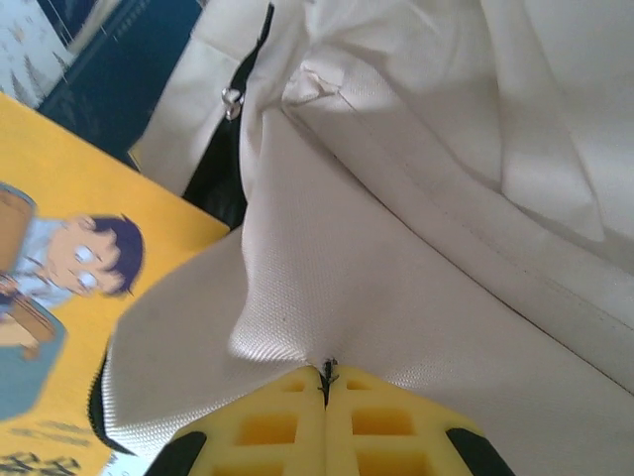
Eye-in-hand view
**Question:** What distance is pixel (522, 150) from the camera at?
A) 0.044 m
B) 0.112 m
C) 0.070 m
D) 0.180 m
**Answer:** D

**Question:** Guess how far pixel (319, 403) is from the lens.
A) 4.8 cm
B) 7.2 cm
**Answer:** B

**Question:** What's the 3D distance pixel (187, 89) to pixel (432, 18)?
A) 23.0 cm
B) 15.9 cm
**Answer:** B

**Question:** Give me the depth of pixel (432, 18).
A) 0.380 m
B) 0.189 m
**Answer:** B

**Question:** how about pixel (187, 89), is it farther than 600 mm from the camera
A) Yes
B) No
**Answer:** B

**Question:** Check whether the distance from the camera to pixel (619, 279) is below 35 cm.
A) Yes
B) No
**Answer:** A

